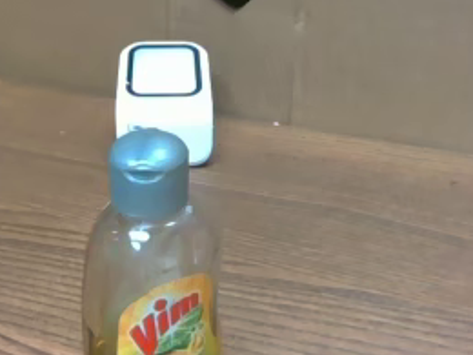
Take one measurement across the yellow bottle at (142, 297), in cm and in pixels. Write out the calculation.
Physical span ~ 5.5 cm
Opposite edges: (84, 297), (215, 297)
Span in pixels = 215 - 84 = 131 px
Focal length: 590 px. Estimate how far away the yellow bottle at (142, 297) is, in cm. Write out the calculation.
Distance = focal length * physical span / span in pixels = 590 * 5.5 / 131 = 24.8 cm
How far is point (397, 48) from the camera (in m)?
0.58
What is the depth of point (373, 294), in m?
0.40
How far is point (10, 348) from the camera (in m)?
0.35
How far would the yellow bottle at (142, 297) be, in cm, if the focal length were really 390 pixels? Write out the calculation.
Distance = focal length * physical span / span in pixels = 390 * 5.5 / 131 = 16.4 cm
